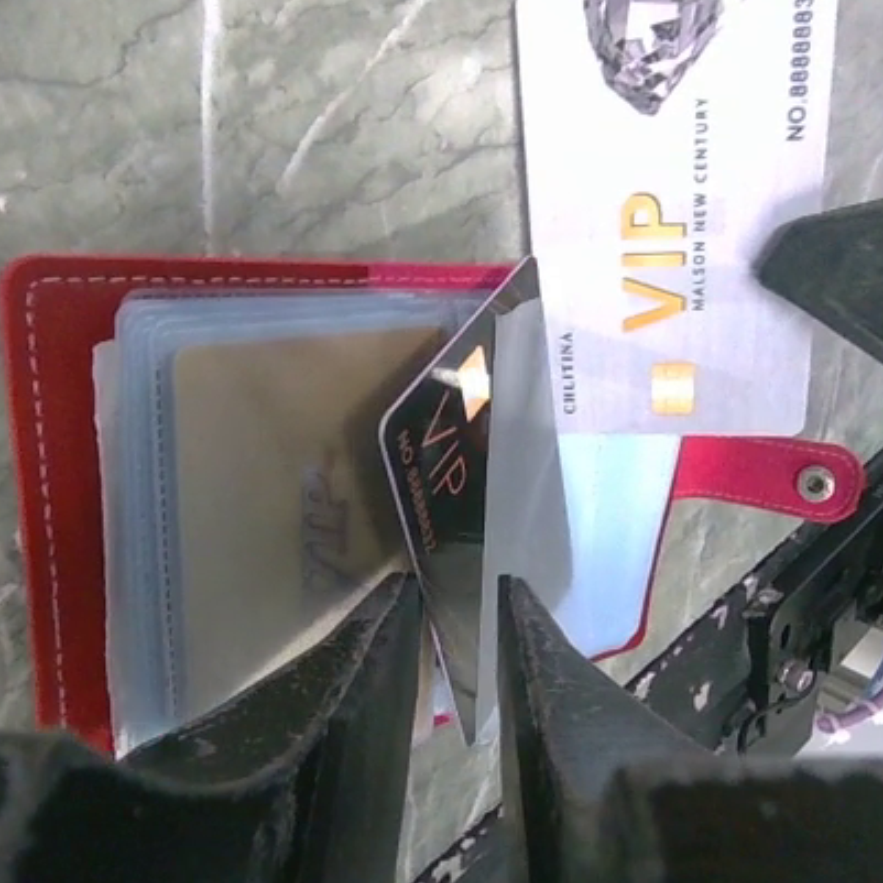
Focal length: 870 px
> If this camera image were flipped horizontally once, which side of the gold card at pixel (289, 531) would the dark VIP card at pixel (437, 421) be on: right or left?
left
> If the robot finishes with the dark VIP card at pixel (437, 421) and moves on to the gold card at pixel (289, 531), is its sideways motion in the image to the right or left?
left
